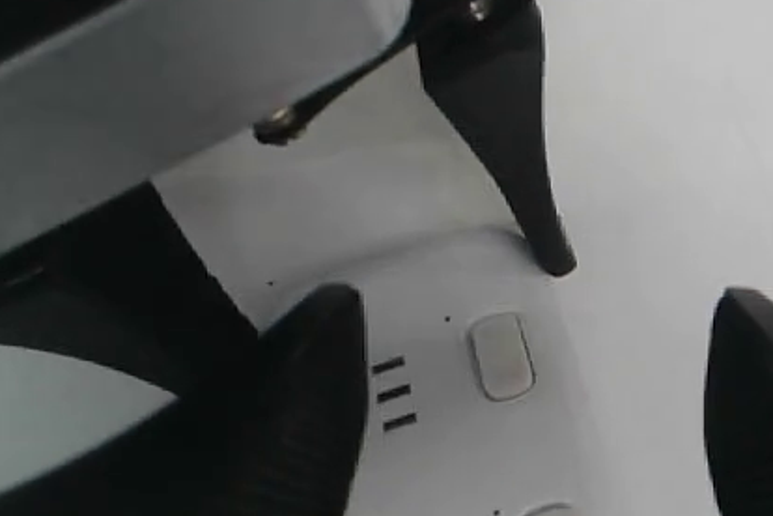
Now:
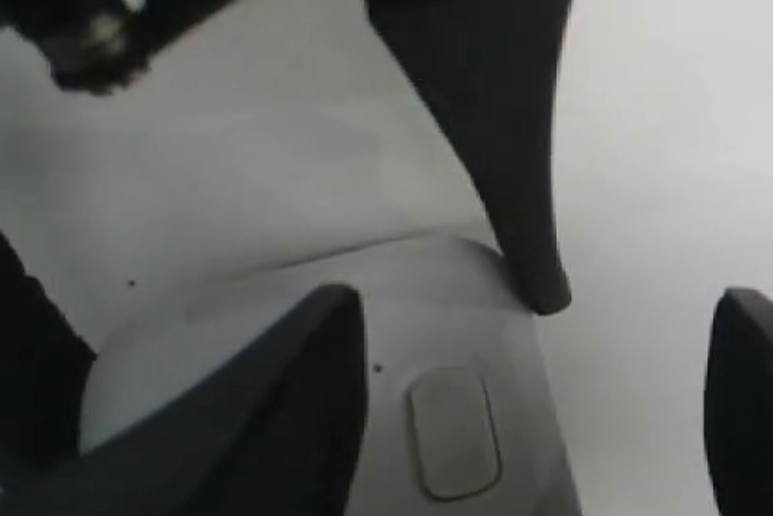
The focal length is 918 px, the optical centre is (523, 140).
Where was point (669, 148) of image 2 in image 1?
[648, 152]
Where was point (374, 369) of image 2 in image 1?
[445, 319]
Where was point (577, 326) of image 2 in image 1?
[585, 284]
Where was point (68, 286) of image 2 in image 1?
[227, 286]
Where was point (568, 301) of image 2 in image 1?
[574, 266]
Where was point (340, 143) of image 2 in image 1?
[408, 169]
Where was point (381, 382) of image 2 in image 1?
[450, 327]
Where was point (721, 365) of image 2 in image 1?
on the gripper
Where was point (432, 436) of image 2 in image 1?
[487, 360]
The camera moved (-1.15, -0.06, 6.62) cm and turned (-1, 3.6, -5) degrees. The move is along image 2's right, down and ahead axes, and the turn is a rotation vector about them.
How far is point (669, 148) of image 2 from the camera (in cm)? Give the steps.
In image 1: (648, 152)
Lens distortion: small
With the camera's turn undone = (648, 152) rotated by (1, -3.6, 5) degrees = (589, 144)
Disparity in x = 589 − 669 = -80 px
Pixels from centre = 589 − 523 = 66 px
Depth = (focal length × move right − pixels from centre × move ahead) ÷ disparity = (918 × (-1.15) − 66 × 6.62) ÷ (-80) = (-1055.7 − 436.92) ÷ (-80) = -1492.62 ÷ (-80) = 18.7 cm
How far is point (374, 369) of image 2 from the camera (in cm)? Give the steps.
In image 1: (445, 319)
Lens distortion: small
With the camera's turn undone = (445, 319) rotated by (1, -3.6, 5) degrees = (372, 294)
Disparity in y = 294 − 369 = -75 px
Pixels from centre = 294 − 140 = 154 px
Depth = (focal length × move down − pixels from centre × move ahead) ÷ disparity = (918 × (-0.06) − 154 × 6.62) ÷ (-75) = (-55.08 − 1019.48) ÷ (-75) = -1074.56 ÷ (-75) = 14.3 cm
